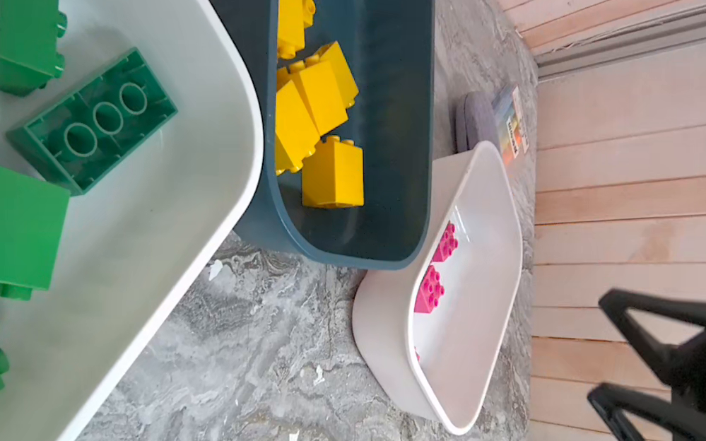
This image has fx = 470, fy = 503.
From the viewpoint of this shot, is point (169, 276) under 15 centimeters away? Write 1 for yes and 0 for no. 0
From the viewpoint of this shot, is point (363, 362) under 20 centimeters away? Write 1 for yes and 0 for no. 0
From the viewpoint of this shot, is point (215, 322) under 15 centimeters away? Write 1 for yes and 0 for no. 0
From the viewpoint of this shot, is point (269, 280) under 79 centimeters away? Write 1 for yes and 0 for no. 1
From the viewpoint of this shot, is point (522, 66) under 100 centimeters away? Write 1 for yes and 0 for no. 1
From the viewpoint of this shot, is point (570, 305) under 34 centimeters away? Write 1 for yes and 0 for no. 0
